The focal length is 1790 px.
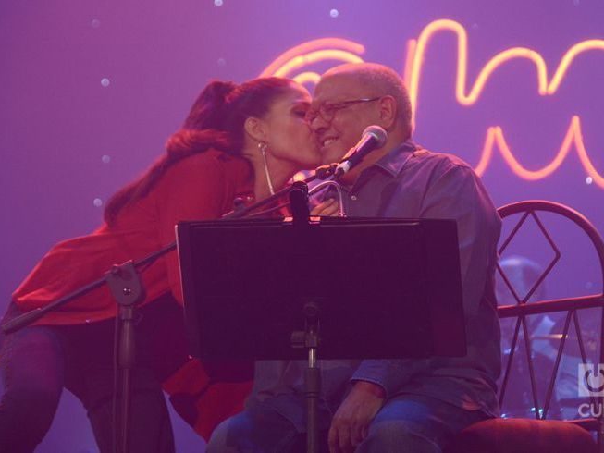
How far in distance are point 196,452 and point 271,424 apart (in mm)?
6209

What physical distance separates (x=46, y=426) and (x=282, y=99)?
1.69m

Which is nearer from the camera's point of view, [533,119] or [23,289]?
[23,289]

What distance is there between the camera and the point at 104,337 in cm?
520

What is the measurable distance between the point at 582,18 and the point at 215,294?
792 cm

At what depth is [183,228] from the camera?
3.55 metres

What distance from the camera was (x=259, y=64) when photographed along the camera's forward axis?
10838mm

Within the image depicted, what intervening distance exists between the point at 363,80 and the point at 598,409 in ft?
3.67

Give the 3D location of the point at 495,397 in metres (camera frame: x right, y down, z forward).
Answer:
(0.44, 0.38, 4.03)

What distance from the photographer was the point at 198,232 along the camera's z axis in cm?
353

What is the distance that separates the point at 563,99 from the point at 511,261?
1.14m

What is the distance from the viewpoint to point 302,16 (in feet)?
36.2

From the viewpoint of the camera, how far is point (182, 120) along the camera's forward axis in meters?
10.6

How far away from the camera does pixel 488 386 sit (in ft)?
13.2

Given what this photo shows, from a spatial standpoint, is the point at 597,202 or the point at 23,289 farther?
the point at 597,202

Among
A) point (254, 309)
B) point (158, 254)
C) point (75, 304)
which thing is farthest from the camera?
point (75, 304)

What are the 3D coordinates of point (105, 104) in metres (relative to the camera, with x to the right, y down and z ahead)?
(-1.16, -0.72, 10.59)

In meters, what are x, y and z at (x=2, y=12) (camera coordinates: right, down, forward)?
(-1.79, -1.28, 10.68)

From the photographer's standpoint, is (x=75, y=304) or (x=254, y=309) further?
(x=75, y=304)

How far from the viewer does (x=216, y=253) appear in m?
3.52

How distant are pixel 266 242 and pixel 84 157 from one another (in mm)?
7179

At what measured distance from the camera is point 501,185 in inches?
436

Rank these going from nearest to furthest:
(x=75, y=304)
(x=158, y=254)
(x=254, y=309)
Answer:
1. (x=254, y=309)
2. (x=158, y=254)
3. (x=75, y=304)
